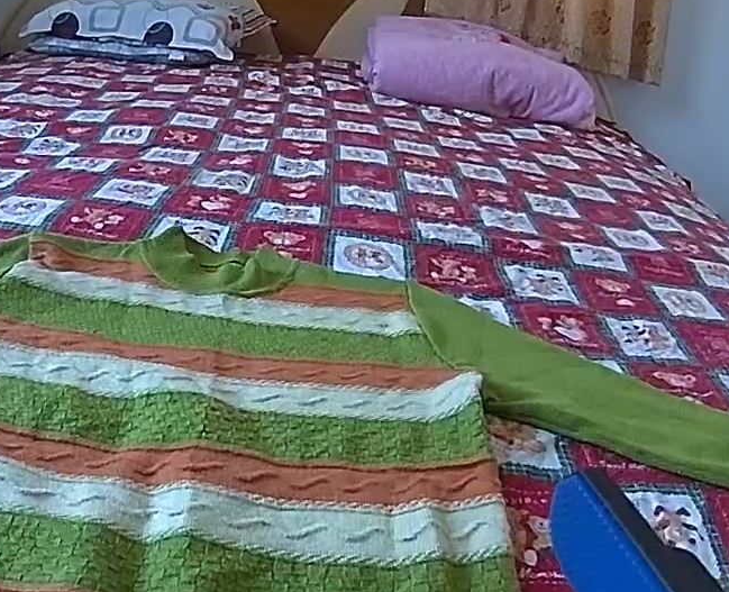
Q: how far away is the spot at (635, 422) from the camera in this shot
(in cm) Roughly is fine.
A: 47
Q: How much distance separates the camera from the spot at (722, 76) in cm? Roughly is fine.
A: 196
Q: The spot at (509, 517) is how far from the camera in cm? Roughly is fine.
A: 37
Q: Looking at this photo, what's the depth of the spot at (65, 308) in cm? Roughly is fine.
A: 50
Q: Work out how far the spot at (194, 124) is from the camera's viewpoint. (in cm) Roughly is fine.
A: 107
Q: How far into the scene is the spot at (519, 509), counting from the camera in cm? Roughly is fine.
A: 38
Q: Depth reading at the spot at (245, 75) in cm? Roughly is fine.
A: 149
